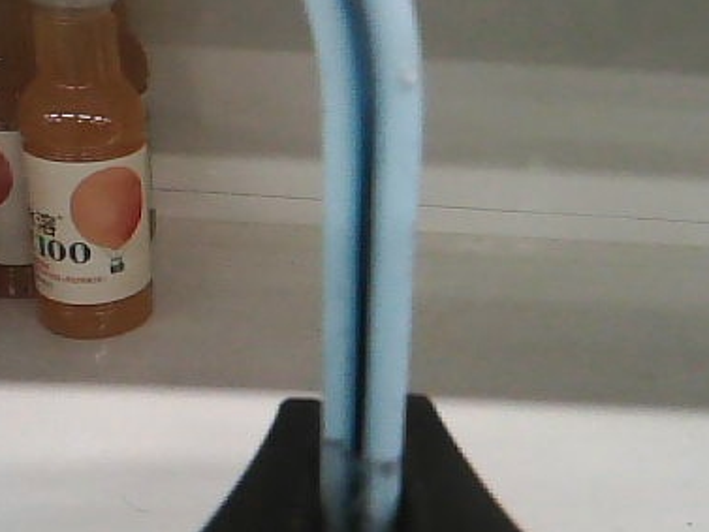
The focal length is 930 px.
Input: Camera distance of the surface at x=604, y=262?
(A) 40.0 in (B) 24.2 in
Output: (B) 24.2 in
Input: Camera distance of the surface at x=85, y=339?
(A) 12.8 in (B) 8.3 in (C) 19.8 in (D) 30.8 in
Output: (C) 19.8 in
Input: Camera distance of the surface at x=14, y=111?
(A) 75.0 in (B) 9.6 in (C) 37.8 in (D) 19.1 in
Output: (D) 19.1 in
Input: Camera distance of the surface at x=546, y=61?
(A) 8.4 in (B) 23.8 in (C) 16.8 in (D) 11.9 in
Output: (B) 23.8 in
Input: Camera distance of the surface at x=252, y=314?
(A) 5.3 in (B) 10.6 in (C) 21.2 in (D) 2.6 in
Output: (C) 21.2 in
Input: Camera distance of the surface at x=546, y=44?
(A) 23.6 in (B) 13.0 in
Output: (A) 23.6 in
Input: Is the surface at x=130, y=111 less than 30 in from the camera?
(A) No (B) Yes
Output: (B) Yes
